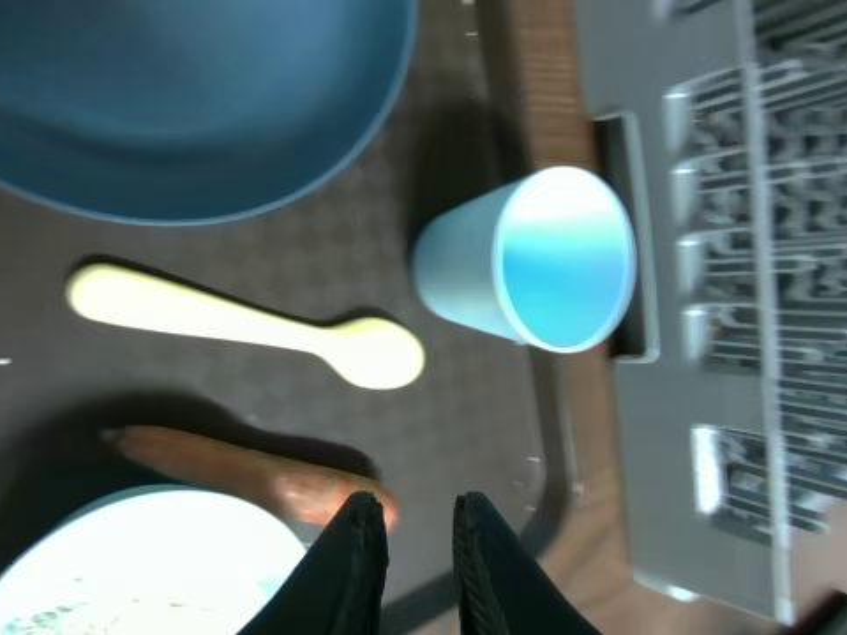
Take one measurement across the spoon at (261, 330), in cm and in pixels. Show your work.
True size ~ 16.0 cm
Endpoints: (68, 292), (422, 363)
Apparent size = sqrt((422 - 68)**2 + (363 - 292)**2) = 361 px
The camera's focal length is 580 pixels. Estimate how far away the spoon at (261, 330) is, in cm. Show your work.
Distance = focal length * true size / apparent size = 580 * 16.0 / 361 = 25.7 cm
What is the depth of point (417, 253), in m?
0.29
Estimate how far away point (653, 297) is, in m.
0.34
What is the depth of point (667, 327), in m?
0.33
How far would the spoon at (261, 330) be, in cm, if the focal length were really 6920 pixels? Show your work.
Distance = focal length * true size / apparent size = 6920 * 16.0 / 361 = 306.7 cm
